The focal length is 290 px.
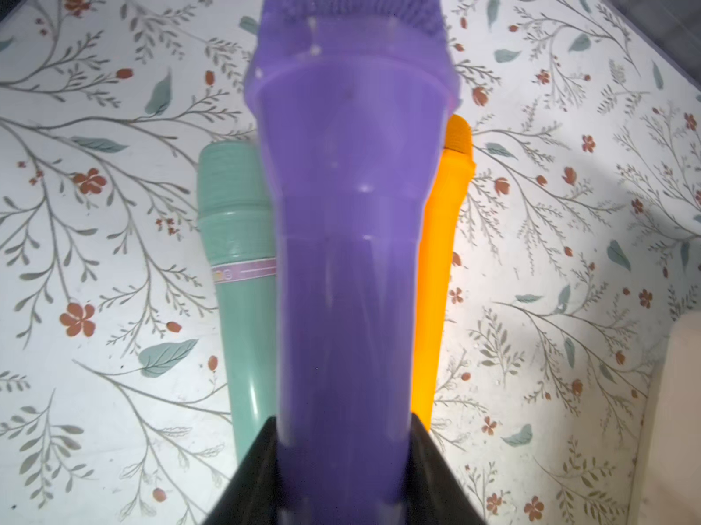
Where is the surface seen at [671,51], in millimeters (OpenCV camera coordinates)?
(372, -230, 359)

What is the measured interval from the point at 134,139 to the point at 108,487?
190 mm

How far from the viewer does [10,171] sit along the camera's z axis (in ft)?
0.52

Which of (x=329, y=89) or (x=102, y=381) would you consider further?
(x=102, y=381)

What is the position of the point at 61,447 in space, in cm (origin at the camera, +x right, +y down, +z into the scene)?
(-15.7, 9.4, 15.2)

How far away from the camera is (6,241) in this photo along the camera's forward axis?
0.507 ft

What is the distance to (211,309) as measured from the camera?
0.593ft

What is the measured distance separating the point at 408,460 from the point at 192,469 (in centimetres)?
16.0

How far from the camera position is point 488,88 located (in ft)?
0.85

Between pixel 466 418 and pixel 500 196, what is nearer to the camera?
pixel 466 418

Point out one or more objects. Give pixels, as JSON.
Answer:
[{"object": "purple microphone", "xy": [349, 273]}]

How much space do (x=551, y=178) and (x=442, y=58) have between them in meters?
0.26

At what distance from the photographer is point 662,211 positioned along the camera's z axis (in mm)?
299

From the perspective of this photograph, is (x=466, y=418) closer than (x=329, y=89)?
No

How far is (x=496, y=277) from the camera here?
240mm

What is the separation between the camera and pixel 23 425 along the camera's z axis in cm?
14.8

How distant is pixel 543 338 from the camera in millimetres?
246
